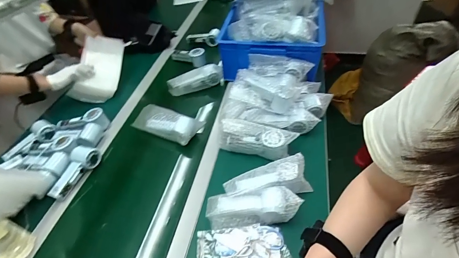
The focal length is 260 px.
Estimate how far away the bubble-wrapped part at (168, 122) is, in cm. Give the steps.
Endpoints: (139, 113), (195, 134)
Real span ≈ 18.4 cm
Apparent span = √((195 − 139)² + (134 − 113)²) = 60 px
Depth = focal length × real span / apparent span = 260 × 18.4 / 60 = 79.7 cm
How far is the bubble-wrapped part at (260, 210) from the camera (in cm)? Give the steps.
Endpoints: (205, 215), (304, 200)
Real span ≈ 22.6 cm
Apparent span = √((304 − 205)² + (215 − 200)²) = 100 px
Depth = focal length × real span / apparent span = 260 × 22.6 / 100 = 58.8 cm
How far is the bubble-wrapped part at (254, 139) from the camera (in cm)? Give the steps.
Endpoints: (220, 121), (297, 137)
Real span ≈ 21.8 cm
Apparent span = √((297 − 220)² + (137 − 121)²) = 79 px
Depth = focal length × real span / apparent span = 260 × 21.8 / 79 = 71.7 cm
